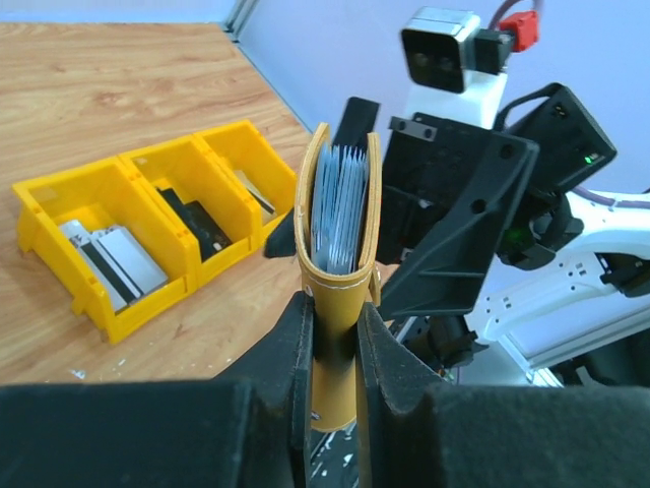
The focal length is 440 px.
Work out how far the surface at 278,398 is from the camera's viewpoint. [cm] 6.6 centimeters or so.
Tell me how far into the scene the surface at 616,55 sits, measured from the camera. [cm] I'd estimate 68.5 centimeters.
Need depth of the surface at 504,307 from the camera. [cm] About 60.7 centimeters from the camera.
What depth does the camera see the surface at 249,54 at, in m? 1.035 meters.
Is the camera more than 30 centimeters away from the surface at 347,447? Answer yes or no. yes
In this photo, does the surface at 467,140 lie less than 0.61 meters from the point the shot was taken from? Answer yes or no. yes
